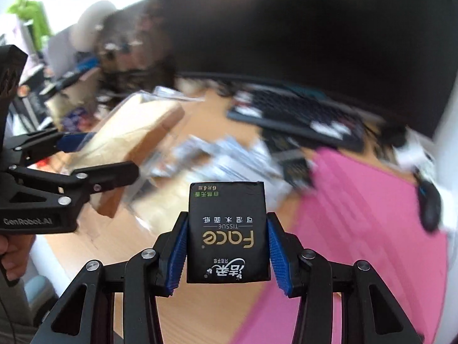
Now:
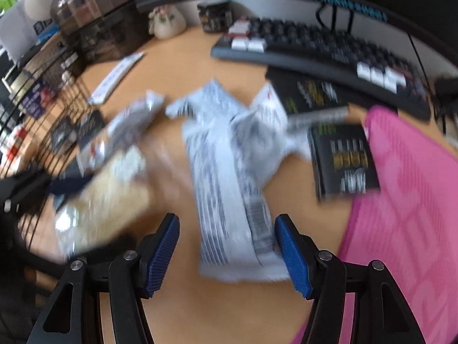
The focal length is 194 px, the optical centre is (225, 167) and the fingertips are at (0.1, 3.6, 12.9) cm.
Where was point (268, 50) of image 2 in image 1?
[265, 117]
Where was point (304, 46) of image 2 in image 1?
[285, 114]
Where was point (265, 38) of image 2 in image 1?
[262, 108]
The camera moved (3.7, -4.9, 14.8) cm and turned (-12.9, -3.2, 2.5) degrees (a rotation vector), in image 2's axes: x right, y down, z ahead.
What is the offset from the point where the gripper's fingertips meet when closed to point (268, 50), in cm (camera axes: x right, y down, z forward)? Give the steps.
Match in image 1: (265, 117)
Lens distortion: too large to triangulate
Estimated depth ≈ 20.6 cm
Right of the camera ≈ 5.5 cm
Down from the camera ≈ -14.5 cm
From the fingertips = (right, down, depth) - fingertips = (5.5, -14.5, 20.6) - (0.1, 3.6, 12.9) = (5.4, -18.1, 7.7) cm
Between the fingers? no
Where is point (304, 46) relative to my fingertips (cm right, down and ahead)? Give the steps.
Match in image 1: (285, 114)
Lens distortion: too large to triangulate
Estimated depth ≈ 19.3 cm
Right of the camera ≈ 9.9 cm
Down from the camera ≈ -15.0 cm
From the fingertips = (right, down, depth) - fingertips = (9.9, -15.0, 19.3) - (0.1, 3.6, 12.9) = (9.8, -18.6, 6.4) cm
Between the fingers? no
